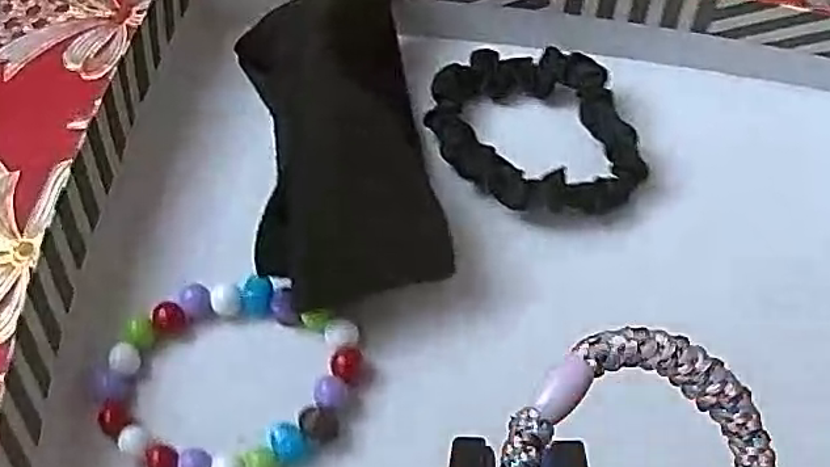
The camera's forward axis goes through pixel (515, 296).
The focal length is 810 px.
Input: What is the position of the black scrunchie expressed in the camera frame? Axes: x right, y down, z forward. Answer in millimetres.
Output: (-5, -65, 258)
